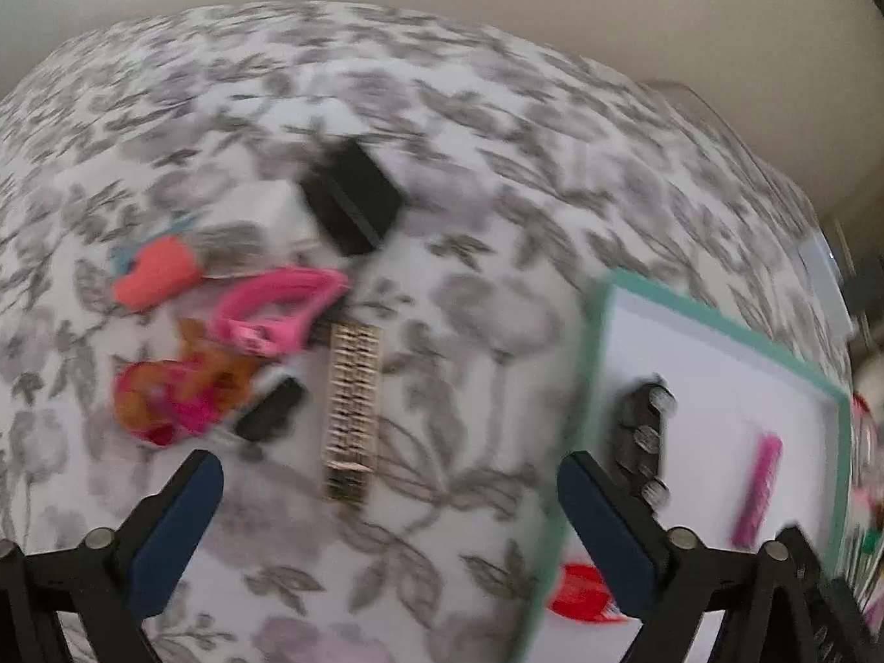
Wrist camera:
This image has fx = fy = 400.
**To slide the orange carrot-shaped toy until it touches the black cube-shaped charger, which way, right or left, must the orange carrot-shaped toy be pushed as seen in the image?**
right

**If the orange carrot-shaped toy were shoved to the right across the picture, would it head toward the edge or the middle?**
the middle

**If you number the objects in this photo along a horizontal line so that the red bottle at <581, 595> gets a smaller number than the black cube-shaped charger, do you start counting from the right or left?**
right

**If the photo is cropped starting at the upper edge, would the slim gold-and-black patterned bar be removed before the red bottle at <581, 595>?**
yes

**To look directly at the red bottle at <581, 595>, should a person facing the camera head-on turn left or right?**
left

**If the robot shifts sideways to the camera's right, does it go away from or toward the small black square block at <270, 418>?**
away from

